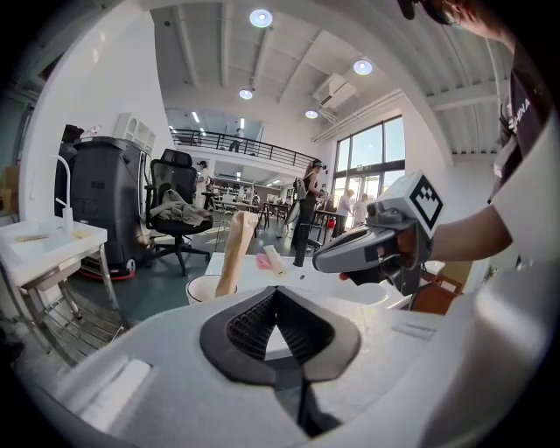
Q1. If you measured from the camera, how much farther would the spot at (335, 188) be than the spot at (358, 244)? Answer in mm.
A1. 5711 mm

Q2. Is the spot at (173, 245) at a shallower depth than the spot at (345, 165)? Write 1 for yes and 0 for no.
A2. 1

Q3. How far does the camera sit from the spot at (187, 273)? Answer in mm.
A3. 1031 mm

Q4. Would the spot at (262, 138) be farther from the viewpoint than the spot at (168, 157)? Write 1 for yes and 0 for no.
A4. 1

